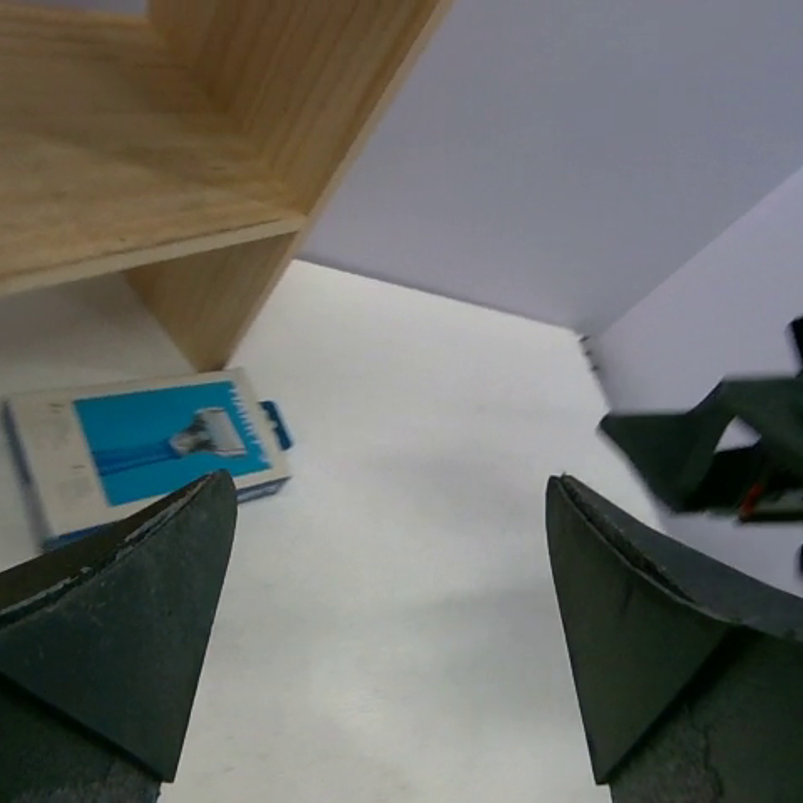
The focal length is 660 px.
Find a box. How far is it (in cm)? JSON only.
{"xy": [104, 450], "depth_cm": 47.4}
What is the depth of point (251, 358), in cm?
63.8
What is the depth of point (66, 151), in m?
0.362
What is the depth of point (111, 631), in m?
0.089
